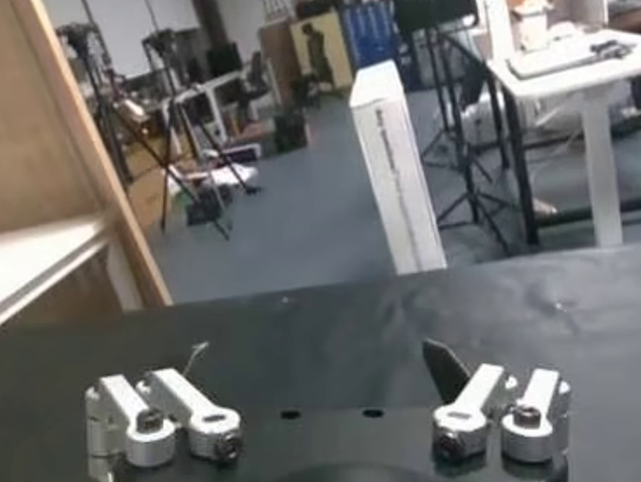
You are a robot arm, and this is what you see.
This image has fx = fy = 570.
Q: what depth is the spot at pixel 59,195 at
Answer in metres.
A: 1.69
Q: what depth is the spot at pixel 195,232 at
Answer in metres.
A: 3.88
Q: what depth is the spot at pixel 544,218 at
Answer in metres.
A: 2.33
Q: what depth is the spot at pixel 296,242 at
Answer in metres.
A: 3.20
Q: what depth is the spot at pixel 520,39 at
Answer in metres.
A: 1.88
Q: what depth is the spot at pixel 237,213 at
Answer in metres.
A: 4.05
Q: Estimate the distance from the camera to the spot at pixel 619,463. Answer in metres.
A: 0.35
